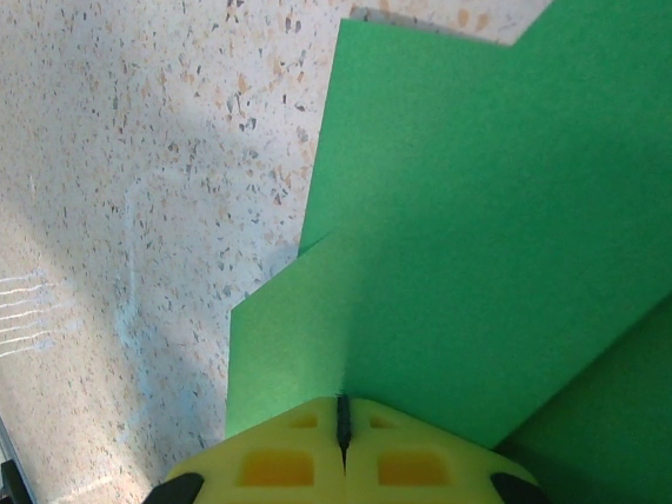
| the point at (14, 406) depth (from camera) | 41.8 cm |
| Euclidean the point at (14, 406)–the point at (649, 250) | 51.2 cm |
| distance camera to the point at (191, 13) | 11.8 cm |
